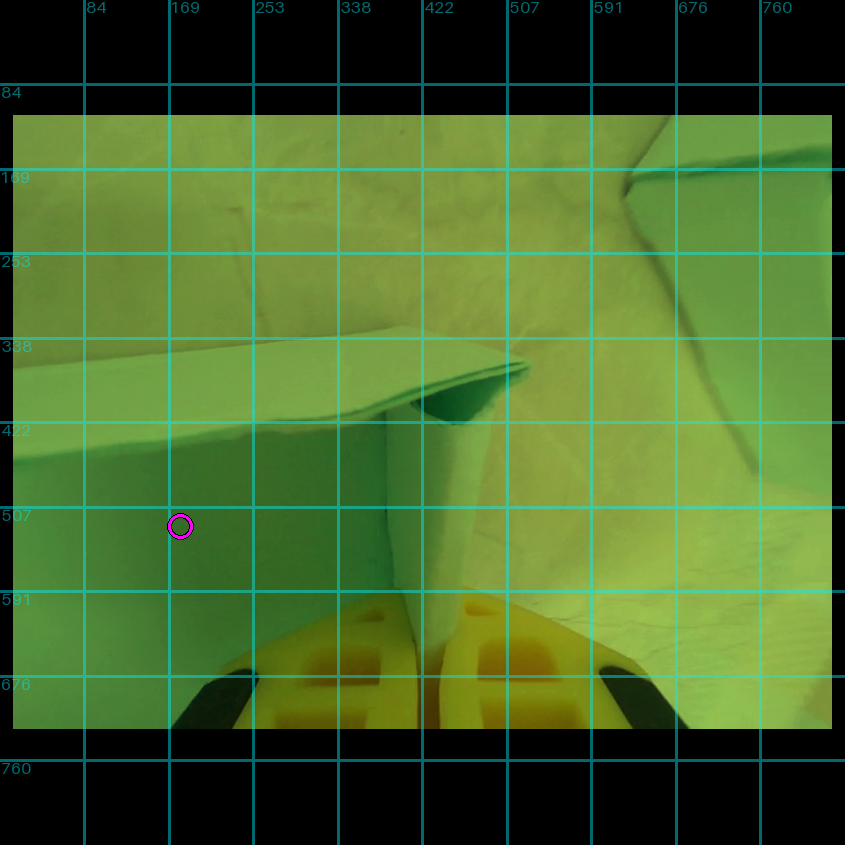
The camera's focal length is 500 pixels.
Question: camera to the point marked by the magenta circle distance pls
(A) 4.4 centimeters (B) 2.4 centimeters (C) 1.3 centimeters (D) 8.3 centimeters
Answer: D

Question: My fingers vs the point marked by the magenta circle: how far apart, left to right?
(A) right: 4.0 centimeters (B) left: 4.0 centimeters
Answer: B

